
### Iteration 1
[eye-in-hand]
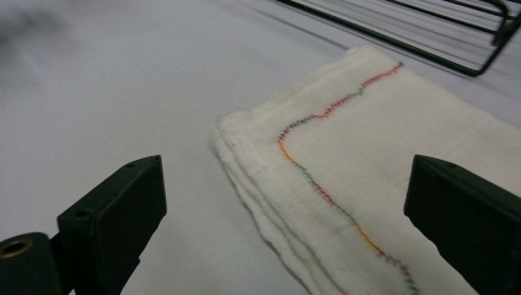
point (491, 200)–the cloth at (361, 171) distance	8.9 centimeters
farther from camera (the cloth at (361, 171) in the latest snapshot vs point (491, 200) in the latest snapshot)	the cloth at (361, 171) in the latest snapshot
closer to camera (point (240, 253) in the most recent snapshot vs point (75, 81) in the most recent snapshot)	point (240, 253) in the most recent snapshot

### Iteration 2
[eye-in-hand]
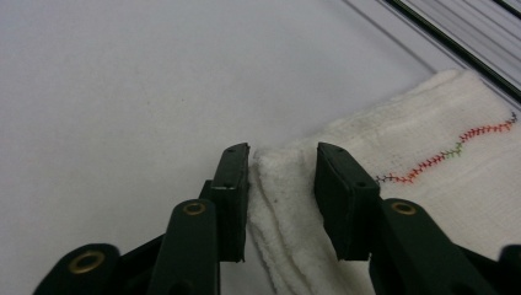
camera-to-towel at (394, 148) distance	11.3 centimeters
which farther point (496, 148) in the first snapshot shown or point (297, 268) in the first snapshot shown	point (496, 148) in the first snapshot shown
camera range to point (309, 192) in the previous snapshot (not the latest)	15.0 centimeters
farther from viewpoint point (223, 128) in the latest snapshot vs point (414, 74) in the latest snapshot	point (414, 74) in the latest snapshot
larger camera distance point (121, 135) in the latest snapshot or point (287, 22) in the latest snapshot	point (287, 22) in the latest snapshot
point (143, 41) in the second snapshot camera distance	14.0 centimeters
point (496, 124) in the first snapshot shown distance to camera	16.1 centimeters
